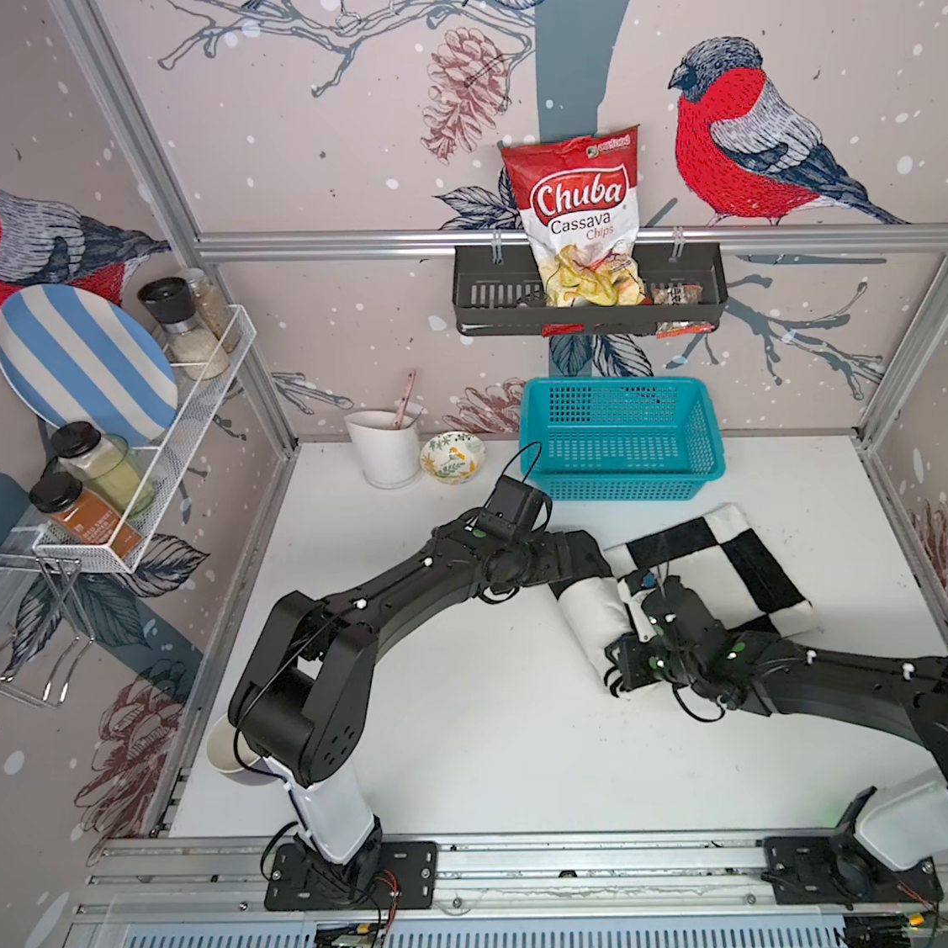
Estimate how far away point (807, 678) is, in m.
0.576
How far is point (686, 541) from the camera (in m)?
1.054
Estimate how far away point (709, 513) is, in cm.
109.5
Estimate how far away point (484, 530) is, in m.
0.732
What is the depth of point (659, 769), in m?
0.840
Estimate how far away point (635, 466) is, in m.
1.194
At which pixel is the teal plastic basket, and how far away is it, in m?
(608, 439), 1.232 m
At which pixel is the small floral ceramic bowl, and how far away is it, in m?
(453, 458), 1.190 m
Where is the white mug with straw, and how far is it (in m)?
(385, 440), 1.062 m
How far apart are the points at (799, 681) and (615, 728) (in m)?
0.360
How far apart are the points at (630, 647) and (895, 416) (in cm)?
78.9
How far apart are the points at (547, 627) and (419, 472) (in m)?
0.380
